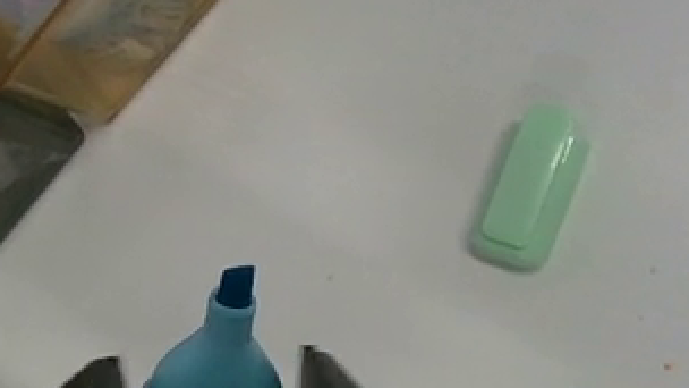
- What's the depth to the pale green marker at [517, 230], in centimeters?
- I'd estimate 25.4 centimeters.
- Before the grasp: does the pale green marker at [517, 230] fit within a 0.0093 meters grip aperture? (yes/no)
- No.
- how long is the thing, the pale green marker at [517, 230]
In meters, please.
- Roughly 0.047 meters at its longest.
